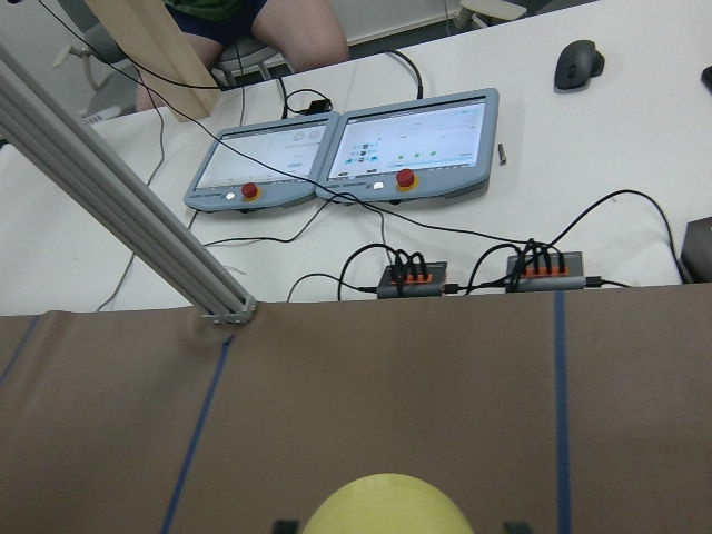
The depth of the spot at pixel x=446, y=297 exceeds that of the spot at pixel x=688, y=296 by 9 centimetres.
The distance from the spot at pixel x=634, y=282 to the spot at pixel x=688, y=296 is 13 centimetres.
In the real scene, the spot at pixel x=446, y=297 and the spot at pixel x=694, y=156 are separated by 42 centimetres, point to point.
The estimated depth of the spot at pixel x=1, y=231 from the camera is 127 centimetres.
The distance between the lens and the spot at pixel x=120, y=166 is 48 centimetres.
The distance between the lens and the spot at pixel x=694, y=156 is 70 centimetres.
